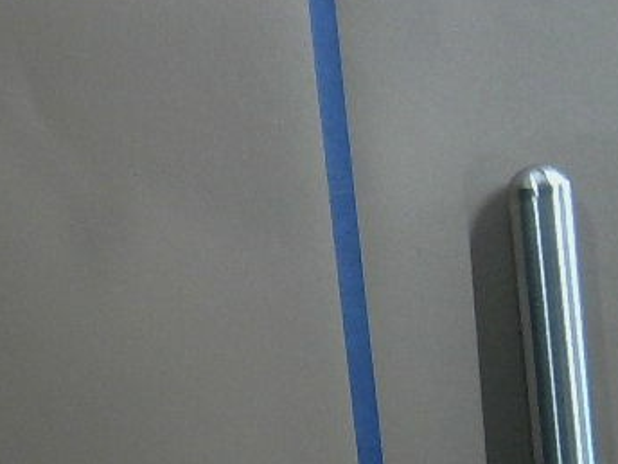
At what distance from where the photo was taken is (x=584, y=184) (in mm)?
330

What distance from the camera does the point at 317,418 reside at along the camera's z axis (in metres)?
0.324

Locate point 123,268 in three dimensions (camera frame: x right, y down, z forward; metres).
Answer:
(-0.071, 0.014, 0.318)

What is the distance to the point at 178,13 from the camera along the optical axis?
31.8 cm

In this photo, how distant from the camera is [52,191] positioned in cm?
31.6

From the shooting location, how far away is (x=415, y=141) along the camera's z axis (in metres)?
0.325

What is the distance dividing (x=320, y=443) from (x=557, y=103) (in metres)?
0.160

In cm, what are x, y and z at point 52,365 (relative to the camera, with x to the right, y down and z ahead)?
(-9.9, 5.2, 31.7)

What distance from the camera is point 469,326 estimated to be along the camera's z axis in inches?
12.92

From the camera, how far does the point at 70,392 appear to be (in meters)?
0.318

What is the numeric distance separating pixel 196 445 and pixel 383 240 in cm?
10.8

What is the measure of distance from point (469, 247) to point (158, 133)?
0.417ft

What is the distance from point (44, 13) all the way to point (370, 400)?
192 mm

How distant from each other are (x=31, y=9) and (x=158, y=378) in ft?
0.482

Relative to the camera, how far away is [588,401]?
1.040ft

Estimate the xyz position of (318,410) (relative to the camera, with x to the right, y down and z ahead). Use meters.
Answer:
(0.004, 0.070, 0.324)

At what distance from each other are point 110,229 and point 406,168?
0.116 m

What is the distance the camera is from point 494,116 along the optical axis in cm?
32.7
